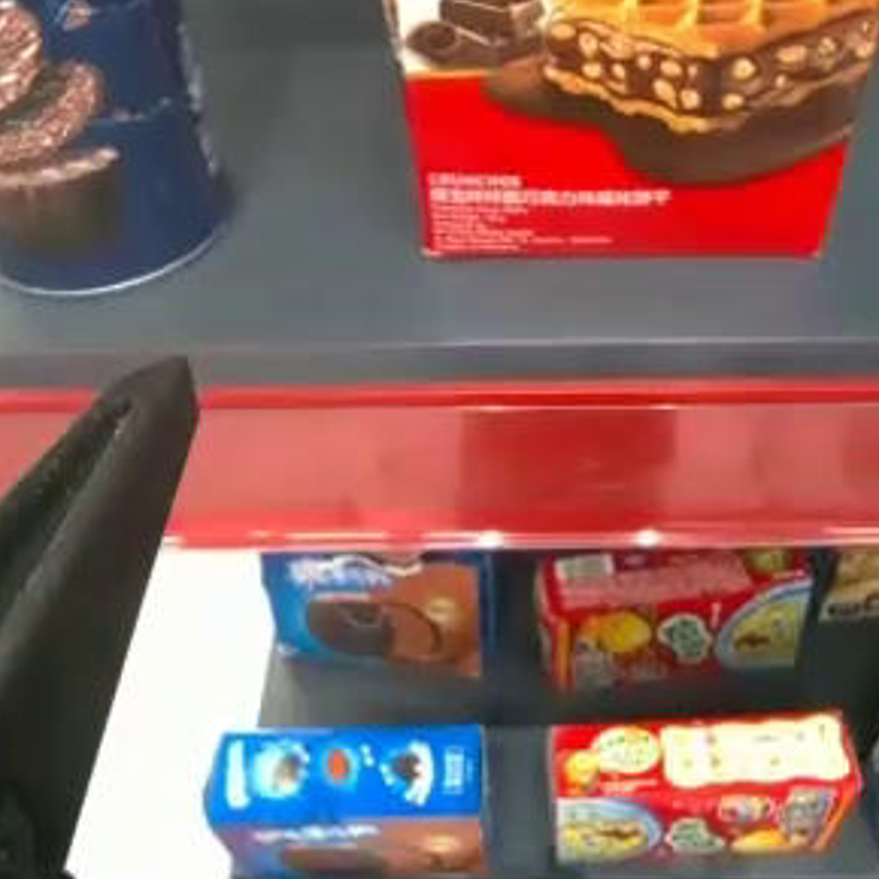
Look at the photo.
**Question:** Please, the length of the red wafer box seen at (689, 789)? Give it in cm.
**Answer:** 15.2

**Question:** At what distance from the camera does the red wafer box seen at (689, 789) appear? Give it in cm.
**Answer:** 49.4

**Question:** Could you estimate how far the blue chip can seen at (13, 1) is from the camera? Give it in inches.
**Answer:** 7.3

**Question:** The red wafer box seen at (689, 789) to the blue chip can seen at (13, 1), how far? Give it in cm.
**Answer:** 44.0

